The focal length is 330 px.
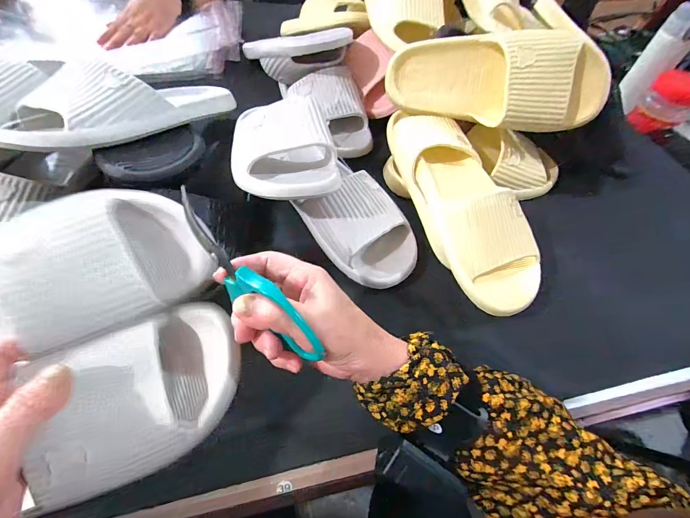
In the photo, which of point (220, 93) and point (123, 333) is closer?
point (123, 333)

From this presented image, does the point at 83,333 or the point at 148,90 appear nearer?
the point at 83,333

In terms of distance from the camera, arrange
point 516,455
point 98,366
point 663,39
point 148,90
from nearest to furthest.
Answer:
point 98,366 → point 516,455 → point 148,90 → point 663,39

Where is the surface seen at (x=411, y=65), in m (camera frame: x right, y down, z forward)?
(0.087, -0.253, 0.429)

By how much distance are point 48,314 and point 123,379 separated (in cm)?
6.2

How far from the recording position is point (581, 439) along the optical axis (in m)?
0.247

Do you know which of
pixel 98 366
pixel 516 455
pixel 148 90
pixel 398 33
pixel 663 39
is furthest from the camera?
pixel 663 39

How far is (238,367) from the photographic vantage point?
256 millimetres

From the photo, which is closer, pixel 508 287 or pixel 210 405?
pixel 210 405

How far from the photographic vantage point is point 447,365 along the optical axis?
24.0 centimetres

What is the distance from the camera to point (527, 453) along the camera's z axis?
23.8cm

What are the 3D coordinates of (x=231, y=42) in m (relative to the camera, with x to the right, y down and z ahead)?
(-0.215, -0.410, 0.622)

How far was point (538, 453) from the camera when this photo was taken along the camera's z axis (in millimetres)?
240

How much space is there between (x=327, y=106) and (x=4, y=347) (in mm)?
440

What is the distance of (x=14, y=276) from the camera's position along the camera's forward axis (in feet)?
0.684

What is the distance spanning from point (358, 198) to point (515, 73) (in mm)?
220

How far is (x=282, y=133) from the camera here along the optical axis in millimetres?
351

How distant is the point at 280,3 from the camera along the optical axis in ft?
2.793

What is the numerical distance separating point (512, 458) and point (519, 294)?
0.156m

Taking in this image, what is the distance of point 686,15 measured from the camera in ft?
2.067

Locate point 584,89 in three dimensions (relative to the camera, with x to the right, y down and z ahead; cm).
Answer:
(28.5, -20.1, 39.0)

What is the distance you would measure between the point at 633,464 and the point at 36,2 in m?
1.136
